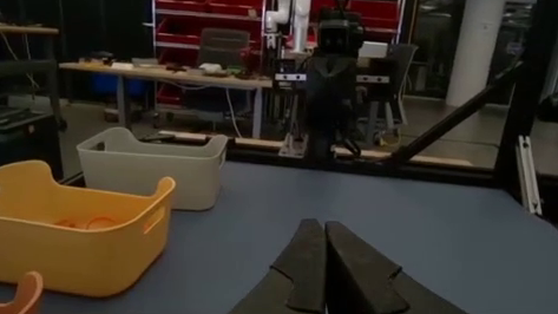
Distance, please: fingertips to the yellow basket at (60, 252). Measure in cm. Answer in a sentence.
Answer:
I'd put it at 30.9 centimeters.
